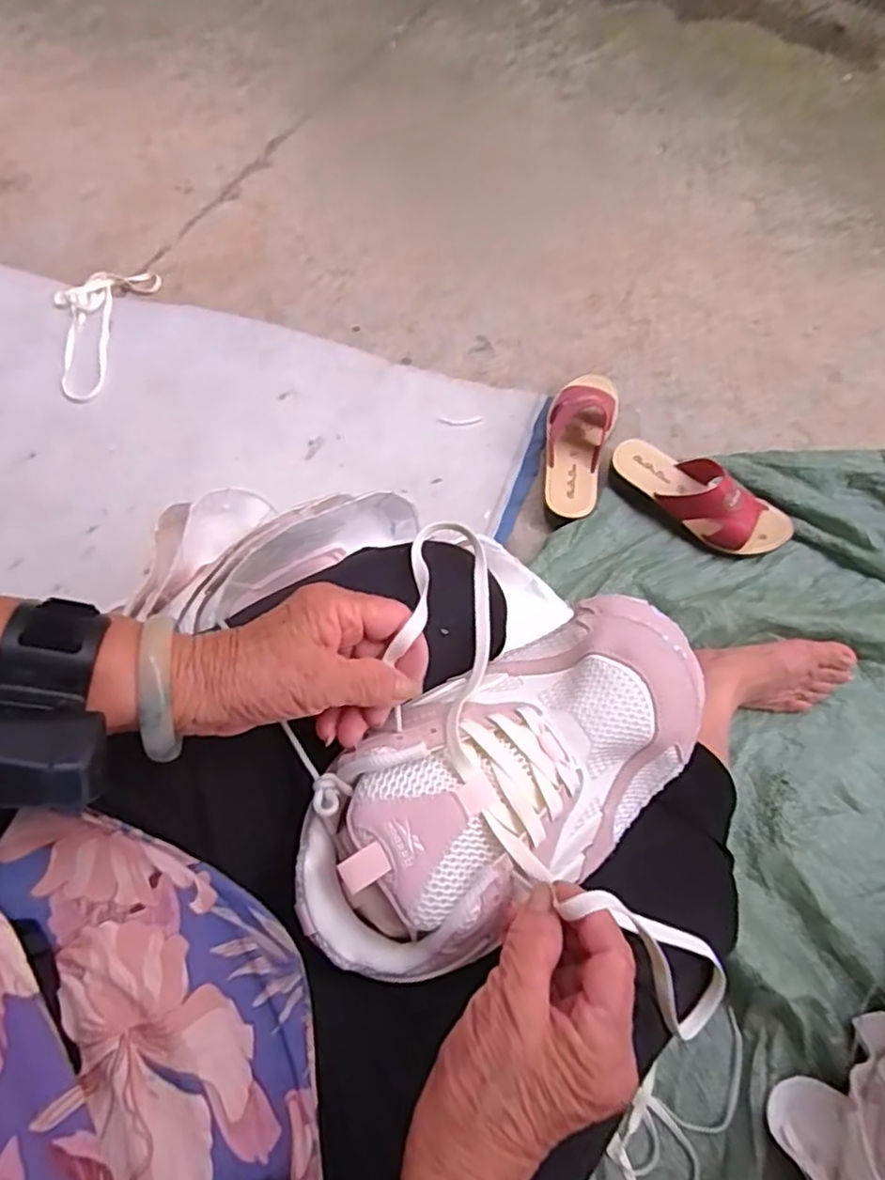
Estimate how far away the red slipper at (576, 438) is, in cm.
85.3
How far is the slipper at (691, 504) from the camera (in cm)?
81.2
